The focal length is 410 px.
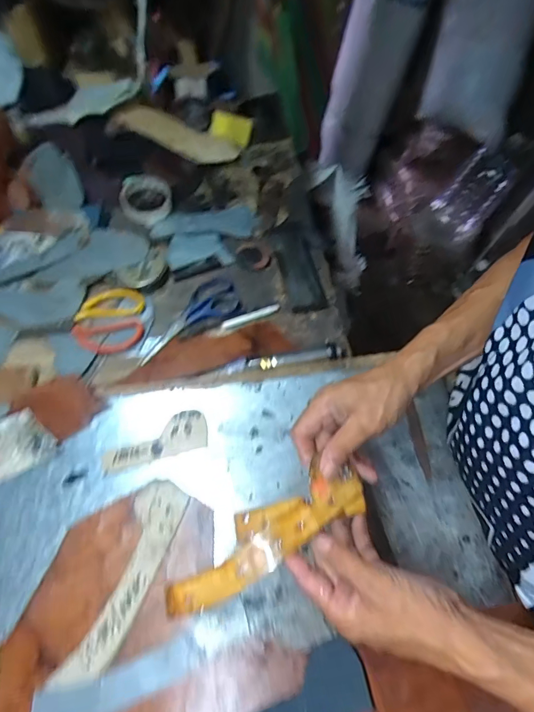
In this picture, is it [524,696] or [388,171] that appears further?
[388,171]

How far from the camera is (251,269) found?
2.123 ft

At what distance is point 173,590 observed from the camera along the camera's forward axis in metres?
0.35

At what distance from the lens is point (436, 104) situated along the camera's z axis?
5.213ft

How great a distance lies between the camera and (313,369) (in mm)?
526

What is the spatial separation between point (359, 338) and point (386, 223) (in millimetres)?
767

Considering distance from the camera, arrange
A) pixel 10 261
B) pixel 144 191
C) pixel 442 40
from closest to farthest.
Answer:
pixel 10 261, pixel 144 191, pixel 442 40

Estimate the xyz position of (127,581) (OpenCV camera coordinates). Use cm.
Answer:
(-14.0, 22.6, 41.5)

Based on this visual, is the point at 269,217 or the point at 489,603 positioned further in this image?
the point at 269,217

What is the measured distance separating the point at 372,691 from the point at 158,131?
0.88 m

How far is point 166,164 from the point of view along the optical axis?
76.2cm

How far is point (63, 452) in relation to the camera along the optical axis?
1.605ft

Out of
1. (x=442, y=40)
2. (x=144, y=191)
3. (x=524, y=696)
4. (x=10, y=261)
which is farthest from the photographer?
(x=442, y=40)

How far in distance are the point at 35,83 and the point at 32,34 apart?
169mm

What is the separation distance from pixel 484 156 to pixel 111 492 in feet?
5.37

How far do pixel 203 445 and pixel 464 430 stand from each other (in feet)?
0.92

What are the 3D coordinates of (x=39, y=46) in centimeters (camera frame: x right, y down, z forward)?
(-50.0, -67.8, 90.7)

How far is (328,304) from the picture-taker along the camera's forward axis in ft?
2.03

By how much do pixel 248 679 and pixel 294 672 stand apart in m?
0.04

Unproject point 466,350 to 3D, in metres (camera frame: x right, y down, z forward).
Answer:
(0.194, -0.005, 0.403)

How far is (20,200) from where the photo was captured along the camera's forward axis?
2.455 ft

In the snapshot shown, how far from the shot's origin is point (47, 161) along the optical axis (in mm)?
722
